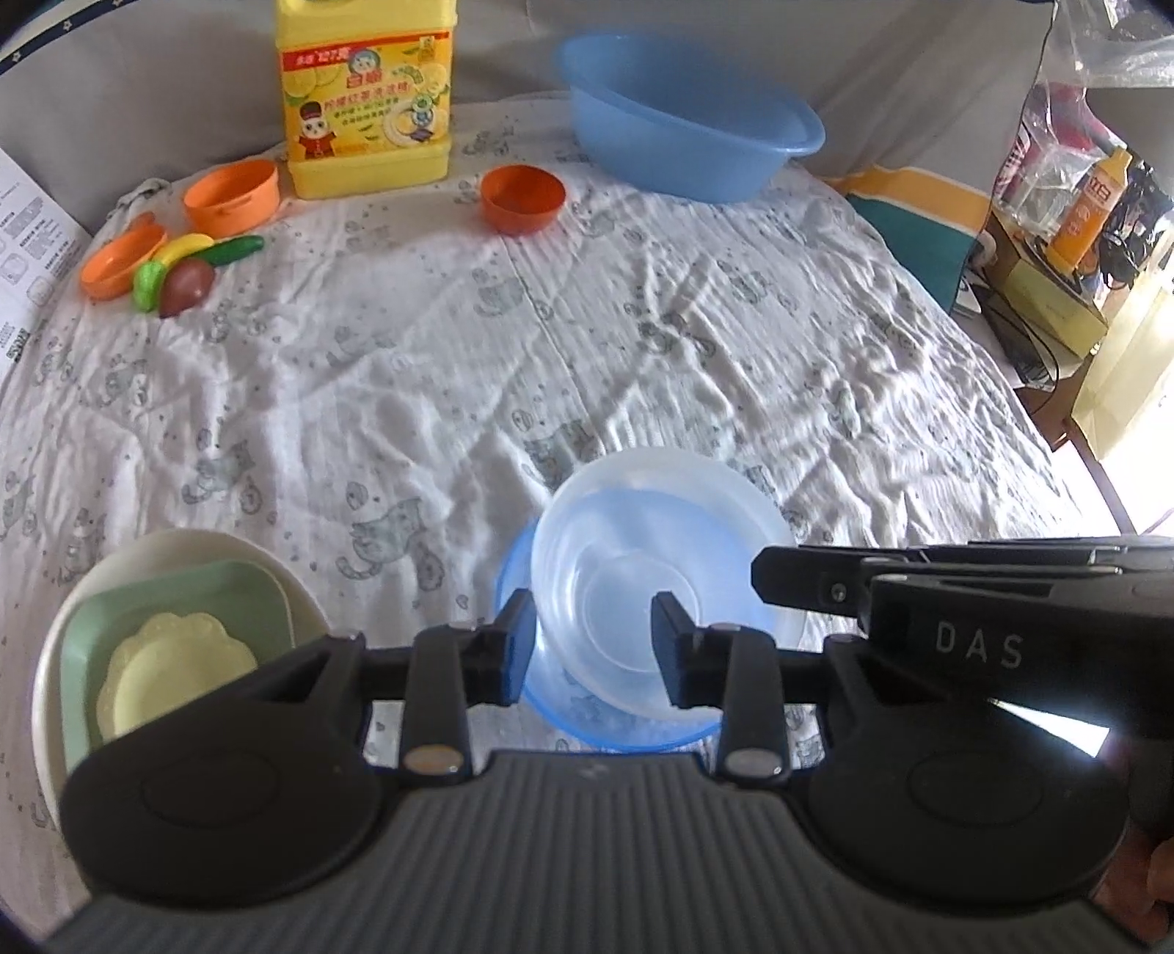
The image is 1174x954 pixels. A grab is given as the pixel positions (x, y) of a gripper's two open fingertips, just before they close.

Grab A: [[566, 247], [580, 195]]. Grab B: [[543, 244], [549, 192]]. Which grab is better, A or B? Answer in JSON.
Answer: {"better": "B", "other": "slips"}

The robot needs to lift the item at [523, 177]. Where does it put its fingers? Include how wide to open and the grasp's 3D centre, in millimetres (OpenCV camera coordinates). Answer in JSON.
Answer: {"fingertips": [[466, 211], [576, 217]], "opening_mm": 88, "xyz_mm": [-56, -202, 394]}

